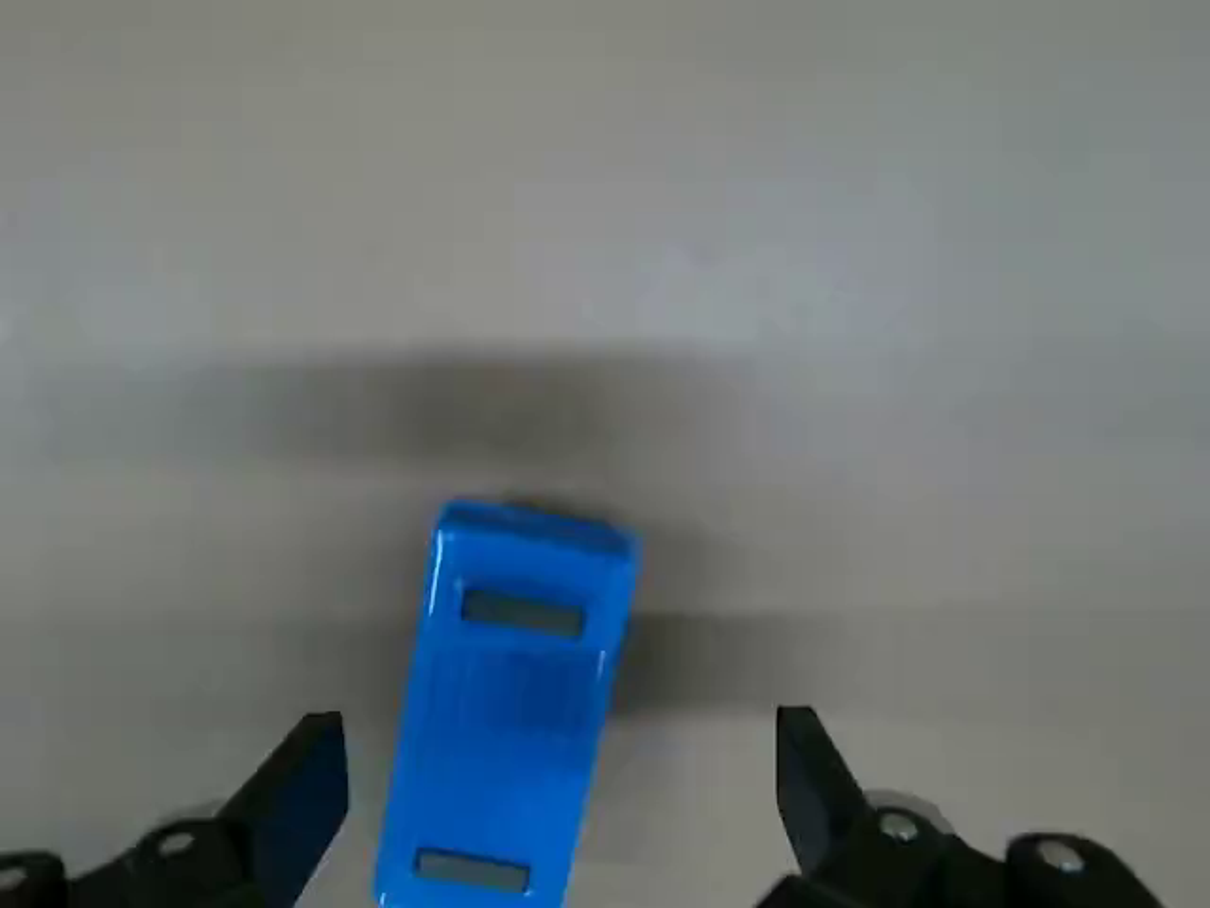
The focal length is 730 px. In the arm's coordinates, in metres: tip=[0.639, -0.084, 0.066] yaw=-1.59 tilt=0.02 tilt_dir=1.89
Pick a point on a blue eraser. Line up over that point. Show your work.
Blue eraser: pixel (526, 587)
Where the gripper would land: (574, 666)
Error right in the image ~ -0.011 m
Error up in the image ~ 0.020 m
Image right, in the arm's axes = (cos(yaw), sin(yaw)) = (cos(-1.59), sin(-1.59)) = (-0.019, -1.000)
Image up, in the arm's axes = (-sin(yaw), cos(yaw)) = (1.000, -0.019)
Move = error right * image right + error up * image up = -0.011 * (-0.019, -1.000) + 0.020 * (1.000, -0.019) = (0.020, 0.011) m
Target = tip + move = (0.639, -0.084) + (0.020, 0.011) = (0.659, -0.073) m
Distance to move = sqrt(0.020**2 + 0.011**2) = 0.023 m
Lined up already (within 0.02 m)? 0.023 >= 0.02, so no
